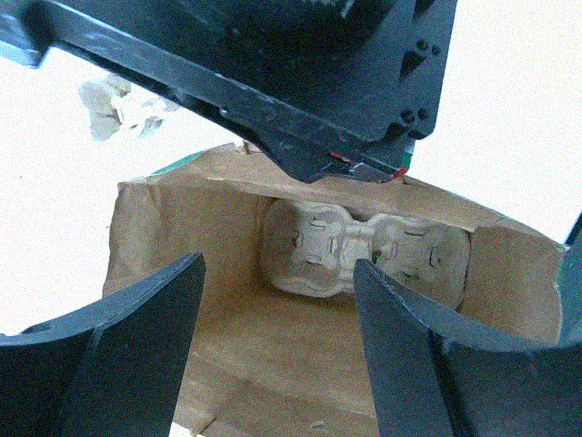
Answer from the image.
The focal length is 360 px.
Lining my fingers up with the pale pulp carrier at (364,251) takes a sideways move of 3.2 inches right.
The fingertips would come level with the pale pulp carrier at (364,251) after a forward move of 5.2 inches.
